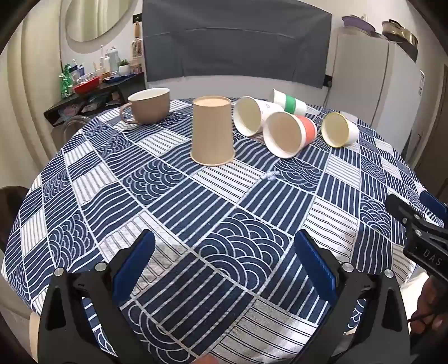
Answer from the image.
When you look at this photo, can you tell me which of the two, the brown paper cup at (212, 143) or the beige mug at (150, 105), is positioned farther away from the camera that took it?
the beige mug
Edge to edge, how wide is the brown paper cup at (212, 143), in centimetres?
about 5.4 centimetres
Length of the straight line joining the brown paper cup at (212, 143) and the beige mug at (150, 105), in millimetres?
about 198 millimetres
